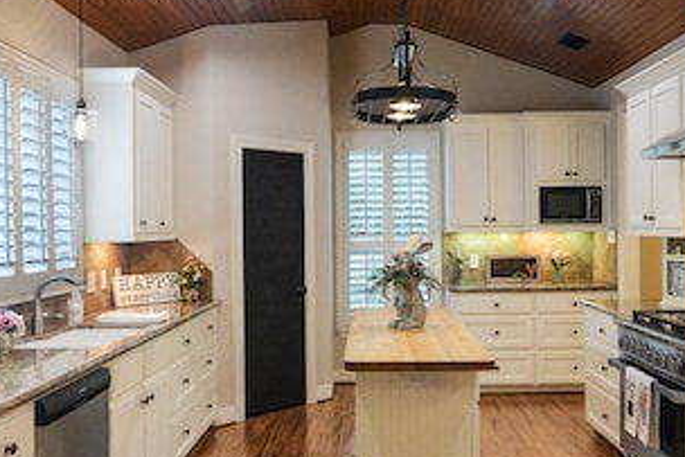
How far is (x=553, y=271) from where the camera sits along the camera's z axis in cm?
637

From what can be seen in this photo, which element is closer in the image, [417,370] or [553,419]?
[417,370]

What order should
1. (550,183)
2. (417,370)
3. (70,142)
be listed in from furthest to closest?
1. (550,183)
2. (70,142)
3. (417,370)

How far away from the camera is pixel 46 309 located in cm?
400

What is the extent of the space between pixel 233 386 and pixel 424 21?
147 inches

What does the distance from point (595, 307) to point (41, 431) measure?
3.64 m

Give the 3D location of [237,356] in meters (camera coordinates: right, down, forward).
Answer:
(-0.82, 1.02, 5.38)

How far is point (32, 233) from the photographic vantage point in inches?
151

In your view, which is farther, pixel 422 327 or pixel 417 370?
pixel 422 327

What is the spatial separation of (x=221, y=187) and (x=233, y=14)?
138cm

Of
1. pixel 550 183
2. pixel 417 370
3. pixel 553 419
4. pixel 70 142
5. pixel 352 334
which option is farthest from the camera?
pixel 550 183

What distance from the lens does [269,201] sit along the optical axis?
5.61 meters

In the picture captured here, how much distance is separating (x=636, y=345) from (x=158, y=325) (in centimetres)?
269

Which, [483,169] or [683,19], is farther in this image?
[483,169]

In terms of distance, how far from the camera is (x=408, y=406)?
2930mm

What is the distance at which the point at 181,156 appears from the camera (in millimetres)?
5441

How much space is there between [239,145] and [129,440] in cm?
276

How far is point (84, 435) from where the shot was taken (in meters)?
2.78

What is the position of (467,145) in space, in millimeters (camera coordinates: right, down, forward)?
(1188, -784, 6226)

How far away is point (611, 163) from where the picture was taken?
604 centimetres

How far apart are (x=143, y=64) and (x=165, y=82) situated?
0.24 metres

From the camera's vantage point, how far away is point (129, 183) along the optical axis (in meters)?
4.46

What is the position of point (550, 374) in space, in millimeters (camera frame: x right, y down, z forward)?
(1885, 1322, 5893)
